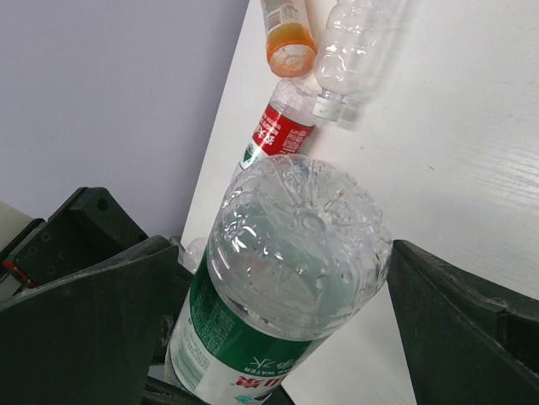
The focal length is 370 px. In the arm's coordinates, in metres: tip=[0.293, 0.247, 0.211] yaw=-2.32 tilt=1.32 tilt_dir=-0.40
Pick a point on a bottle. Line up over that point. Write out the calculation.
Bottle: at (291, 273)
Spot straight below the gripper: (278, 243)
Error right in the picture ≈ 0.023 m
Error up in the picture ≈ -0.014 m
Picture right, in the arm's axes = (cos(yaw), sin(yaw)) = (cos(-2.32), sin(-2.32)) = (-0.681, -0.732)
Picture up, in the arm's axes = (-sin(yaw), cos(yaw)) = (0.732, -0.681)
Move = error right × picture right + error up × picture up = 0.023 × (-0.681, -0.732) + (-0.014) × (0.732, -0.681) = (-0.026, -0.007) m
Goal = tip + move = (0.293, 0.247) + (-0.026, -0.007) = (0.267, 0.240) m
Length of the move = √((-0.026)² + (-0.007)²) = 0.027 m
Lined up before the move (within 0.02 m)? 0.027 ≥ 0.02, so no
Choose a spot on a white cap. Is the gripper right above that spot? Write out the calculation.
White cap: at (329, 108)
Spot straight below the gripper: (278, 243)
Error right in the picture ≈ -0.139 m (measured parallel to the ground, though from here the point appears right of the landing spot)
Error up in the picture ≈ 0.181 m
Picture right, in the arm's axes = (cos(yaw), sin(yaw)) = (cos(-2.32), sin(-2.32)) = (-0.681, -0.732)
Picture up, in the arm's axes = (-sin(yaw), cos(yaw)) = (0.732, -0.681)
Move = error right × picture right + error up × picture up = -0.139 × (-0.681, -0.732) + 0.181 × (0.732, -0.681) = (0.227, -0.022) m
Goal = tip + move = (0.293, 0.247) + (0.227, -0.022) = (0.520, 0.225) m
Length of the move = √(0.227² + (-0.022)²) = 0.228 m
Lined up (within 0.02 m)? 0.228 ≥ 0.02, so no
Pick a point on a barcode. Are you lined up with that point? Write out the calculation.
Barcode: at (273, 16)
Spot straight below the gripper: (278, 243)
Error right in the picture ≈ -0.210 m
Error up in the picture ≈ 0.339 m
Picture right, in the arm's axes = (cos(yaw), sin(yaw)) = (cos(-2.32), sin(-2.32)) = (-0.681, -0.732)
Picture up, in the arm's axes = (-sin(yaw), cos(yaw)) = (0.732, -0.681)
Move = error right × picture right + error up × picture up = -0.210 × (-0.681, -0.732) + 0.339 × (0.732, -0.681) = (0.391, -0.077) m
Goal = tip + move = (0.293, 0.247) + (0.391, -0.077) = (0.684, 0.170) m
Length of the move = √(0.391² + (-0.077)²) = 0.399 m
Lined up (within 0.02 m)? 0.399 ≥ 0.02, so no
